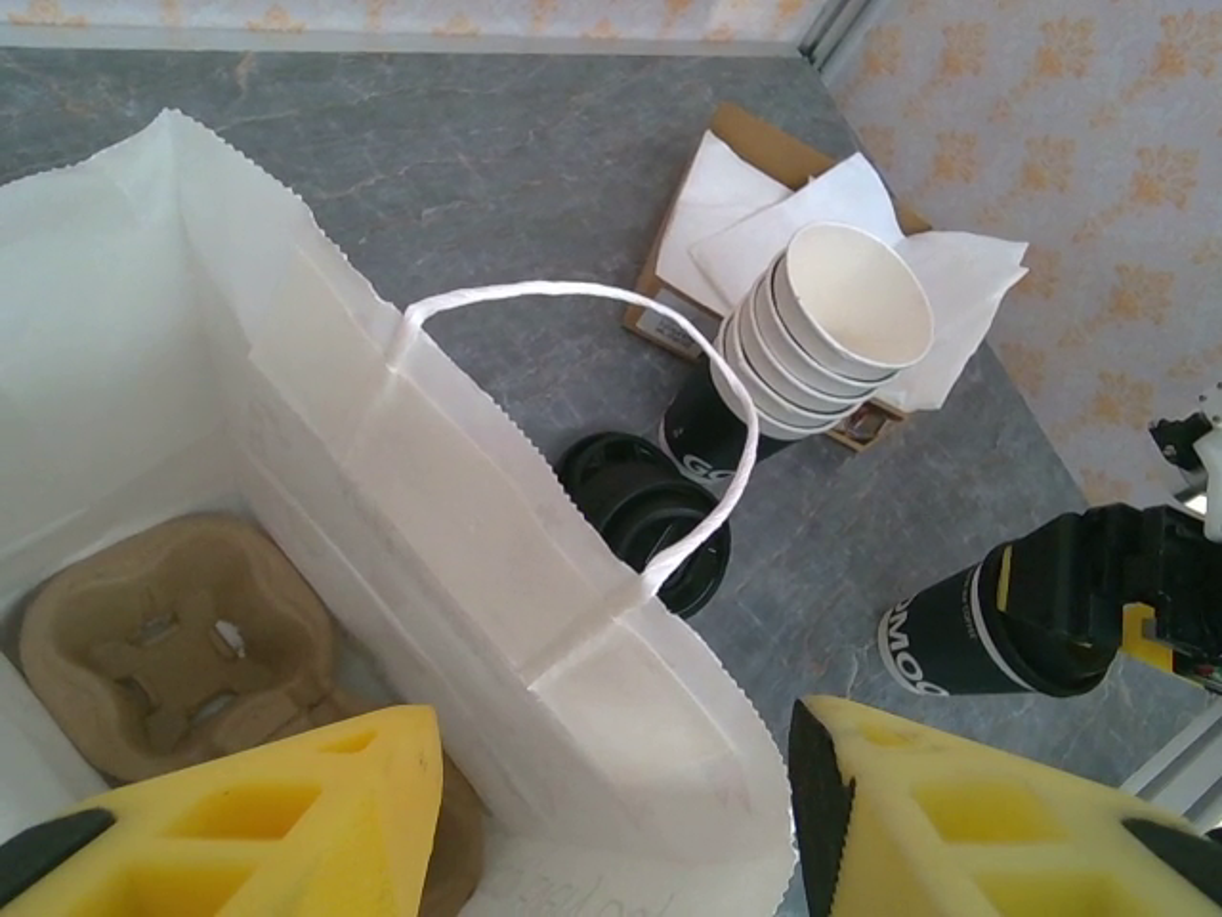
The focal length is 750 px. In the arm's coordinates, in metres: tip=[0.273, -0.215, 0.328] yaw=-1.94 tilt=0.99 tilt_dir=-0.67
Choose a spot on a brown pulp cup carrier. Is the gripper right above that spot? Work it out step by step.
Brown pulp cup carrier: at (174, 650)
Going straight down, the gripper lands at: (351, 817)
Gap right in the picture: about -0.090 m
Gap up in the picture: about 0.069 m
Picture right, in the arm's axes = (cos(yaw), sin(yaw)) = (cos(-1.94), sin(-1.94)) = (-0.361, -0.933)
Picture up, in the arm's axes = (-sin(yaw), cos(yaw)) = (0.933, -0.361)
Move = gap right * picture right + gap up * picture up = -0.090 * (-0.361, -0.933) + 0.069 * (0.933, -0.361) = (0.097, 0.059) m
Goal = tip + move = (0.273, -0.215) + (0.097, 0.059) = (0.370, -0.156) m
Distance to move = sqrt(0.097^2 + 0.059^2) = 0.114 m
Lined up (within 0.02 m)? 0.114 >= 0.02, so no
